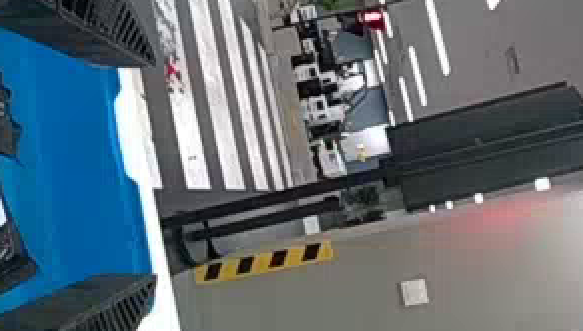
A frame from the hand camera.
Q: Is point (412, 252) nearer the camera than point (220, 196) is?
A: yes
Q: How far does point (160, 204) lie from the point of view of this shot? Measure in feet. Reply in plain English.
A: 7.4 ft or so.
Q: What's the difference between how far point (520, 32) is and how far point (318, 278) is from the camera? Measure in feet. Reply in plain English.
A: Point (520, 32) sits 5.0 ft further back.
